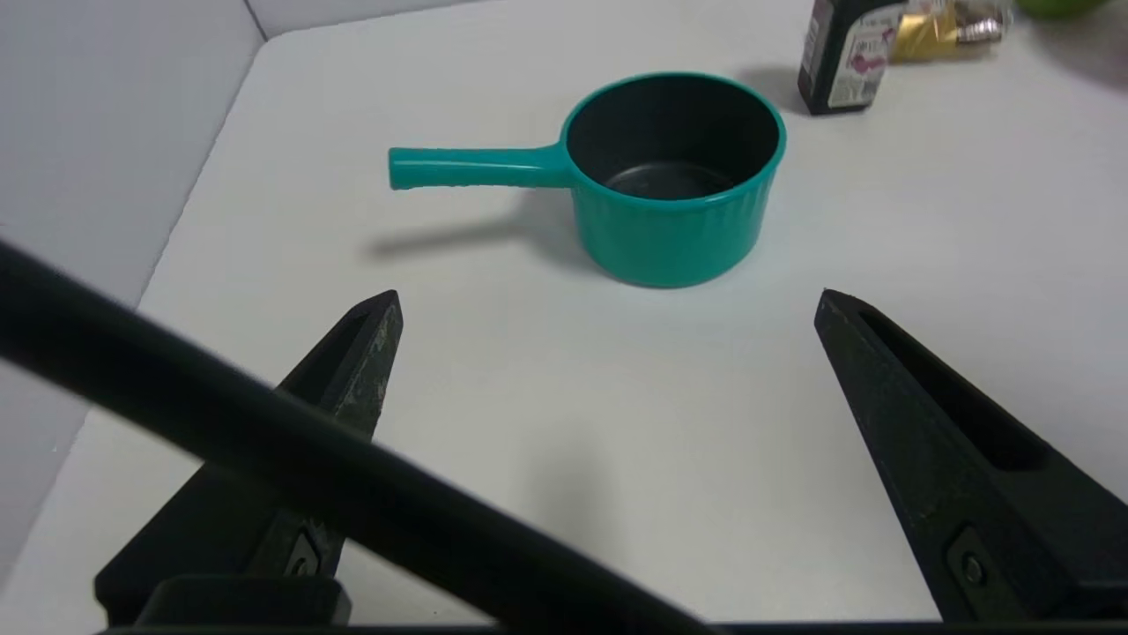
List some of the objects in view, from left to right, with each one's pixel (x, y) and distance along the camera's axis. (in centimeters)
teal saucepan: [669, 176]; 35.5 cm
black bottle: [849, 43]; 34.4 cm

